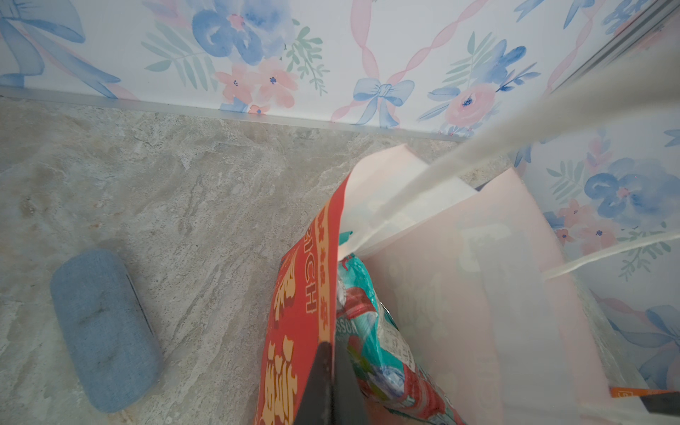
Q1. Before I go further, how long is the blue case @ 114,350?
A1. 15.8 cm

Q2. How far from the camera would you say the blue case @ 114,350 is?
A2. 23.4 cm

